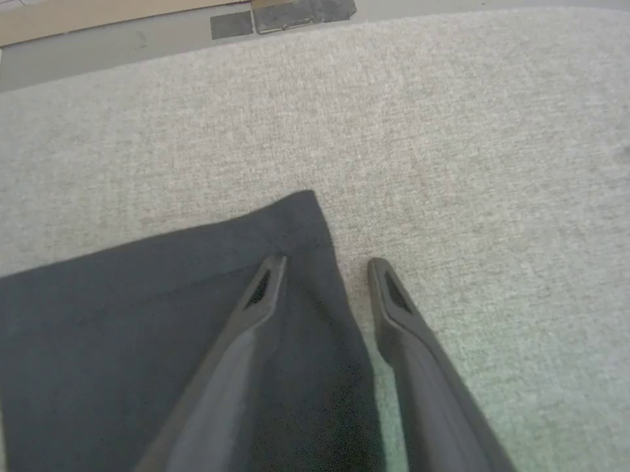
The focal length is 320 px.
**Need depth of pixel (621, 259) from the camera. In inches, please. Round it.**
4in.

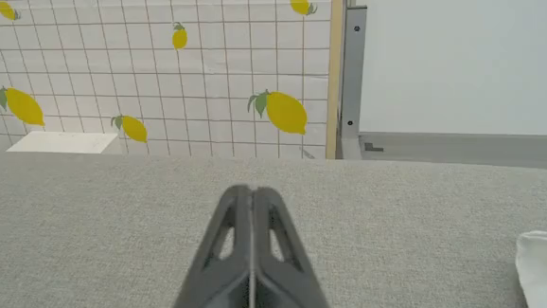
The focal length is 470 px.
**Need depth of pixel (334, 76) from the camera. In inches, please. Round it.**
33in.

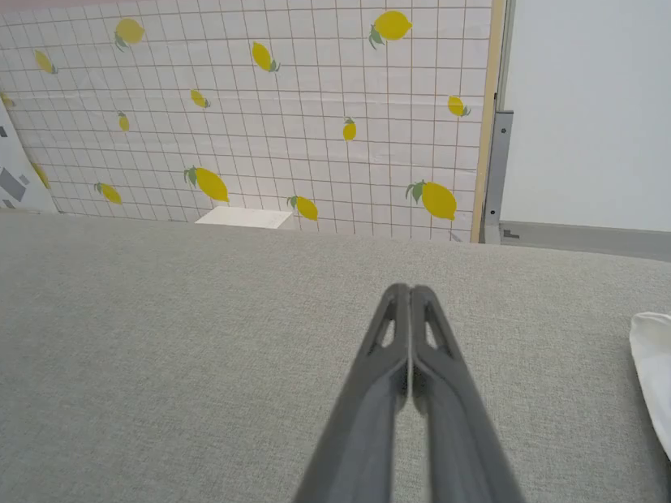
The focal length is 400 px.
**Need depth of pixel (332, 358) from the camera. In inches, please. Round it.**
11in.

